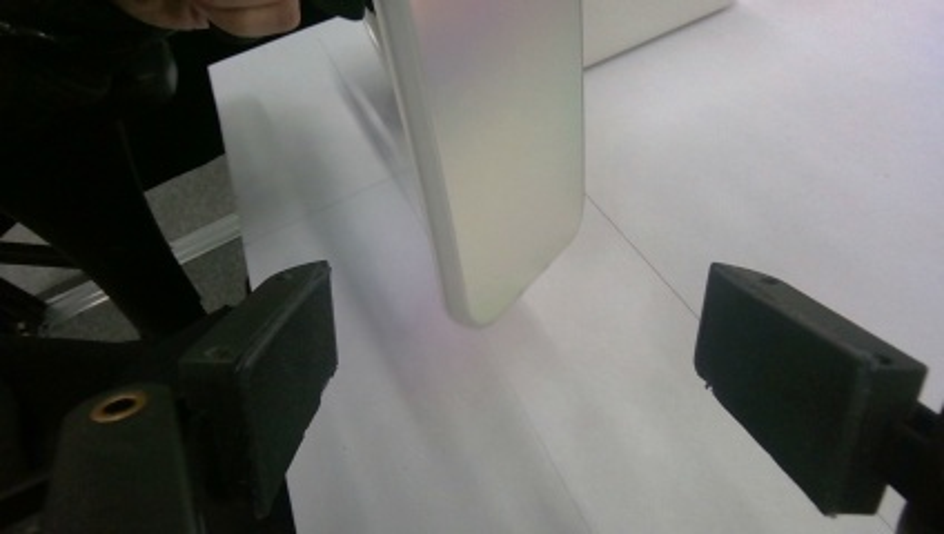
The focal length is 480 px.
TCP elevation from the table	4.5 inches
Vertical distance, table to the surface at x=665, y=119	0.0 inches
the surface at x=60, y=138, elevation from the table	1.9 inches
